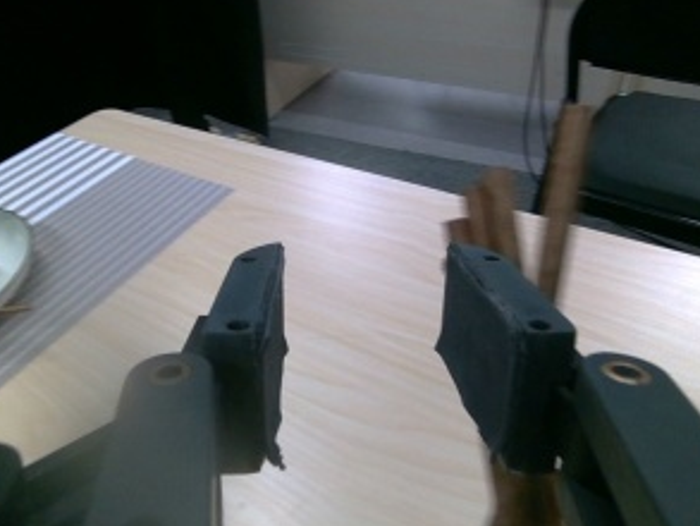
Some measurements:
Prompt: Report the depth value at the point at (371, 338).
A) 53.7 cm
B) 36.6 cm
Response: B) 36.6 cm

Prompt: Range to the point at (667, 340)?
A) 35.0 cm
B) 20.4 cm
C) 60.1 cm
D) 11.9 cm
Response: A) 35.0 cm

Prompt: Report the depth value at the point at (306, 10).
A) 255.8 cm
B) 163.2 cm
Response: B) 163.2 cm

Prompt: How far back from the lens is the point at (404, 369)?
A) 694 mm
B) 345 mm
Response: B) 345 mm

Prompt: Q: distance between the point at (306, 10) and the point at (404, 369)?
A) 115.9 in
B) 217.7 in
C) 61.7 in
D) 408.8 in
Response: C) 61.7 in

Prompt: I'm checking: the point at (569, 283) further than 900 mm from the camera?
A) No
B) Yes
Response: A) No

